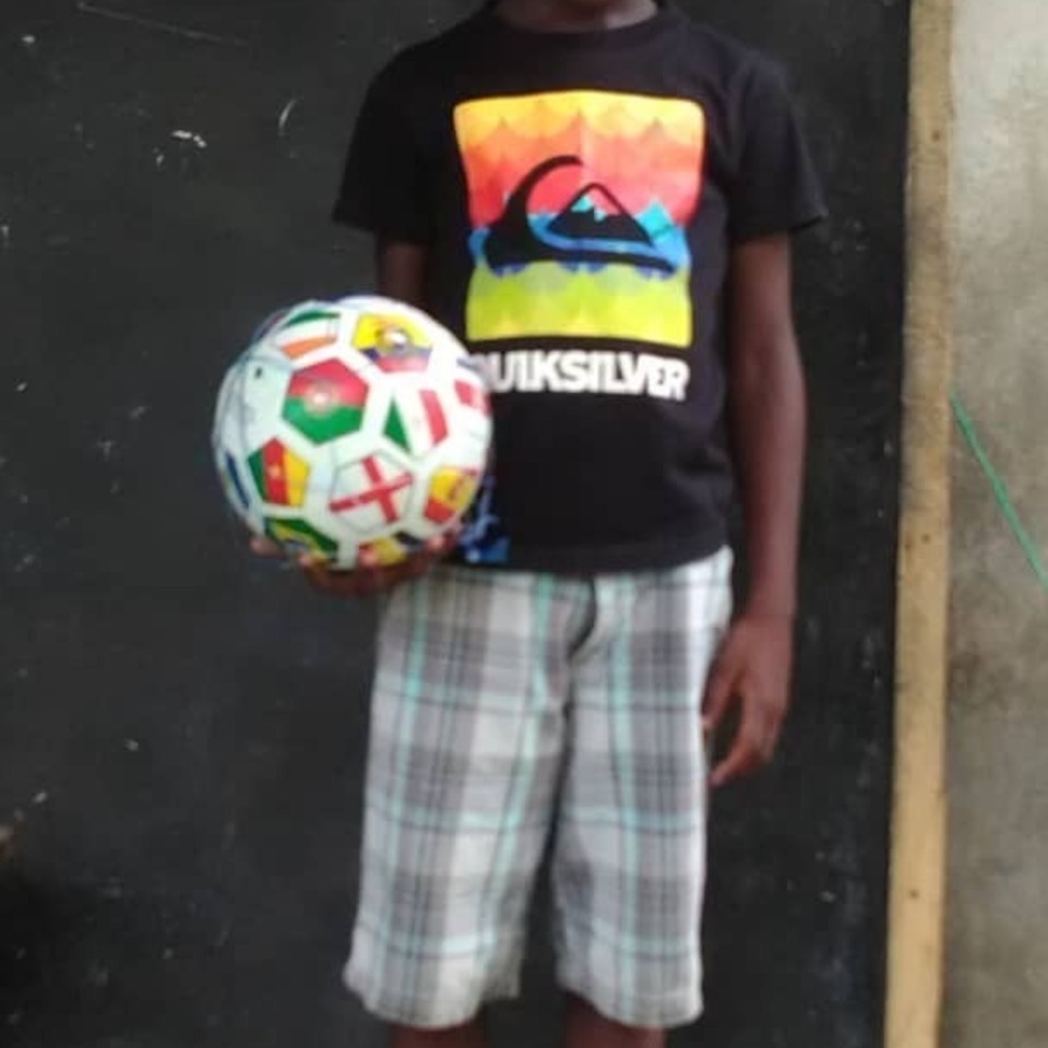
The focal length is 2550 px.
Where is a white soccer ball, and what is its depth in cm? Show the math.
Location: (353, 430)
Opposite edges: (215, 463), (488, 400)
Size in pixels = √((488 - 215)² + (463 - 400)²) = 280 px
Real size ≈ 20.0 cm
Distance = focal length · real size / size in pixels = 2550 · 20.0 / 280 = 182.1 cm
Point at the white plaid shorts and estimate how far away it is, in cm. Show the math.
Location: (532, 773)
Opposite edges: (463, 1022), (587, 580)
Size in pixels = √((587 - 463)² + (1022 - 580)²) = 459 px
Real size ≈ 35.0 cm
Distance = focal length · real size / size in pixels = 2550 · 35.0 / 459 = 194.4 cm
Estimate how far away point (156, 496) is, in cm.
236.7
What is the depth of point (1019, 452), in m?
2.577
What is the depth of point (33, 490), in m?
2.365
